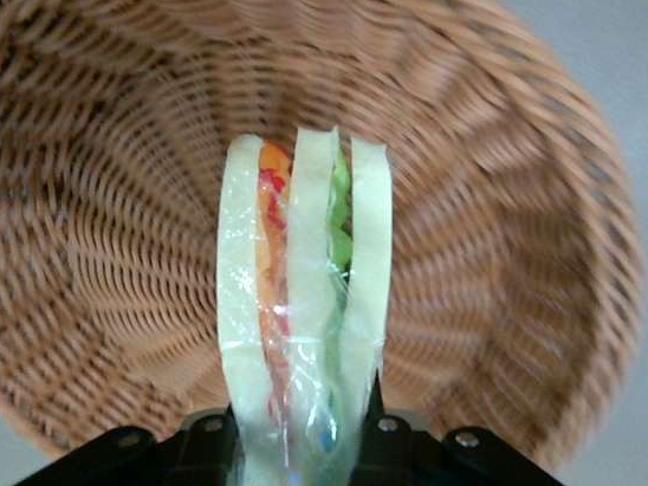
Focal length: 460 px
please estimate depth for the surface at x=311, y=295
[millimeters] 128 mm
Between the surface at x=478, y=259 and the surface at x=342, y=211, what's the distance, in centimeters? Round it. 10 cm
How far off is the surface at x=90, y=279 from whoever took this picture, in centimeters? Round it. 24 cm
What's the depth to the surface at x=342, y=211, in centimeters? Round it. 14 cm
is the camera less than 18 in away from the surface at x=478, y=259 yep
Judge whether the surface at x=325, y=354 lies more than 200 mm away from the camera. nope
